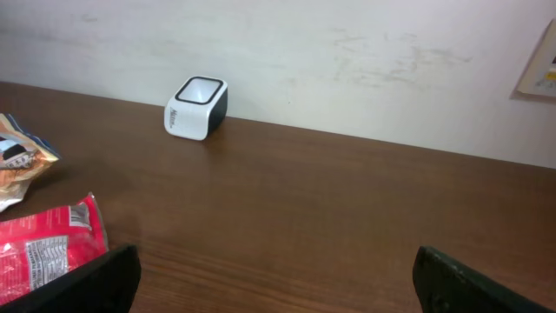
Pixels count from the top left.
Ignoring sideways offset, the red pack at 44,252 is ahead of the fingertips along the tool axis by 112 mm.
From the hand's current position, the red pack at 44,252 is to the left.
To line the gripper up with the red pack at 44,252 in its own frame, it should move 200 mm left and 106 mm down.
